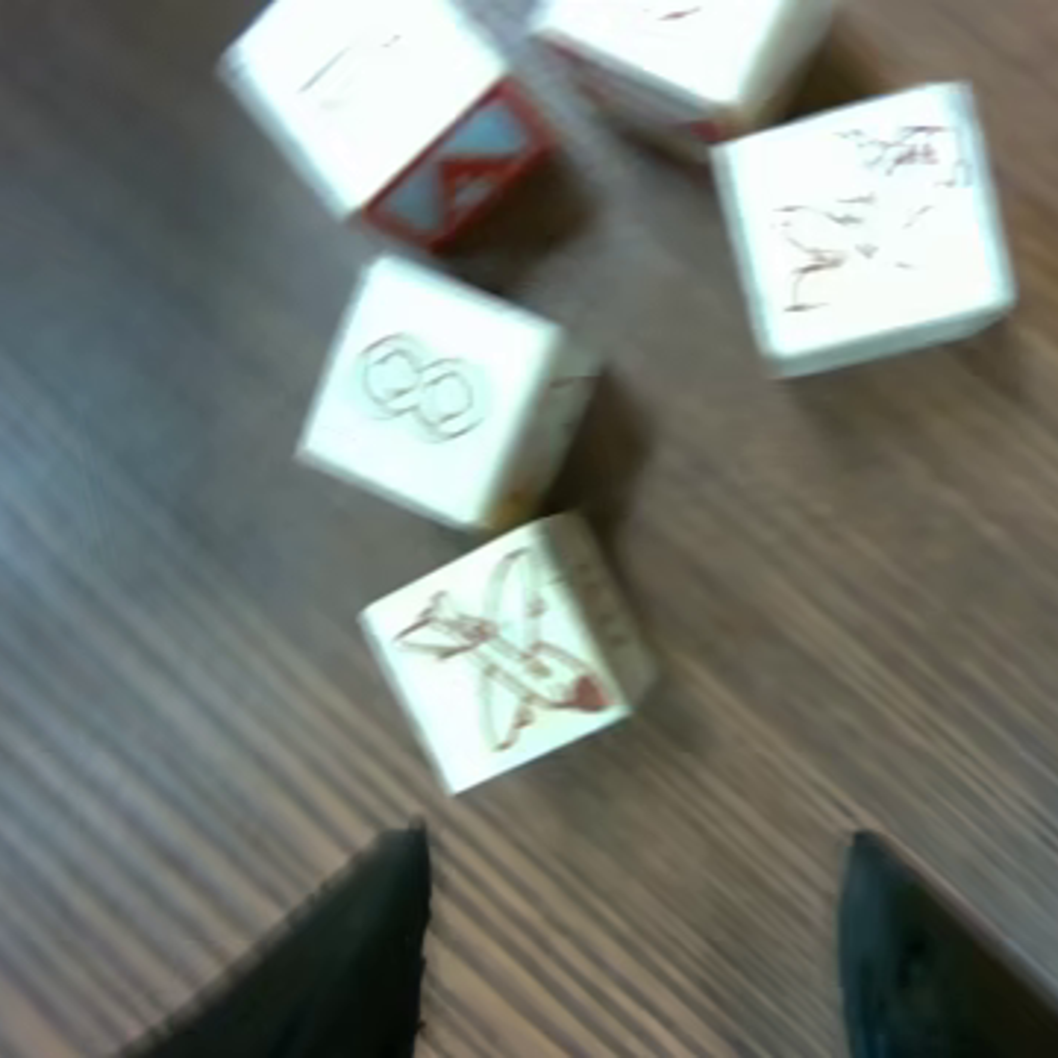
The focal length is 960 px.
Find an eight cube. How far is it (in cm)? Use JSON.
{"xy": [456, 377], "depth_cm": 13.1}
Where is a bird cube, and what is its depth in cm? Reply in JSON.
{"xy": [856, 186], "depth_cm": 12.1}
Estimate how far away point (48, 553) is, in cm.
17.6
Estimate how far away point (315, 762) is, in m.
0.171
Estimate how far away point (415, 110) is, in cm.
12.9
